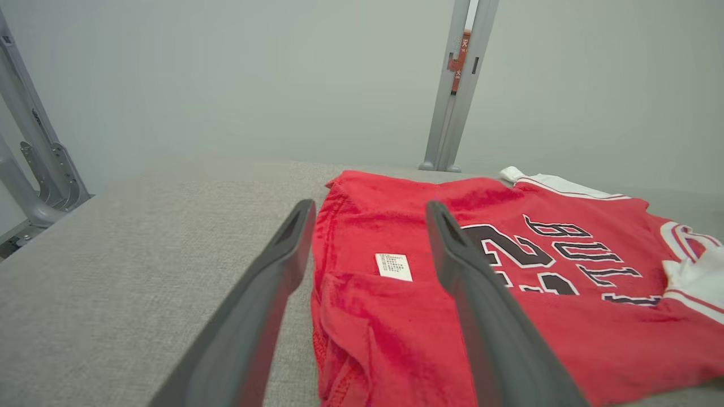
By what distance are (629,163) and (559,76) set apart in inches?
13.42

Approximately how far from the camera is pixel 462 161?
2.343ft

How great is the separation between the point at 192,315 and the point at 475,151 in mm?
679

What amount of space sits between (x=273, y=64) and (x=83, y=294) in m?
0.546

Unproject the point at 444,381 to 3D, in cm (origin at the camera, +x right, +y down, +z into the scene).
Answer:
(4.7, 10.8, 15.5)

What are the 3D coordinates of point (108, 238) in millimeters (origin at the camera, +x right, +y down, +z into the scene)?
(-240, 44, 252)

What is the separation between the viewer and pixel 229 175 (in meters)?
0.358

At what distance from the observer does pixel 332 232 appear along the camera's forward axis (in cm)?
25.0

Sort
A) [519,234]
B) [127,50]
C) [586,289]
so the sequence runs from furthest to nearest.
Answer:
[127,50] > [519,234] > [586,289]

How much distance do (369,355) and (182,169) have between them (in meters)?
0.356

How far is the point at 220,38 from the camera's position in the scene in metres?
0.578

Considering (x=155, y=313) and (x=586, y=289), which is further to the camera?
(x=586, y=289)

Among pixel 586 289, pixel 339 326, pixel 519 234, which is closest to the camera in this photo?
pixel 339 326

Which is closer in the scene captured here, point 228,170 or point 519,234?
point 519,234

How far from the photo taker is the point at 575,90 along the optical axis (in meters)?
0.612

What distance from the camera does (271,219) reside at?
0.914 ft

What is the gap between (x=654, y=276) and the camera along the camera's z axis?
0.237 m

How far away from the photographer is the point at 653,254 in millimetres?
256

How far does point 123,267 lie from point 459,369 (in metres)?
0.266

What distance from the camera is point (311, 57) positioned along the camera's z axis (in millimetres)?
599

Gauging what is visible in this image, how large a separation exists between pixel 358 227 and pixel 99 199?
0.313m

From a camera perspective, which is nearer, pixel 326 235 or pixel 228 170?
pixel 326 235

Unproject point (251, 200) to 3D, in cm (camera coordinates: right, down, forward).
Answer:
(-12.3, 0.9, 30.7)
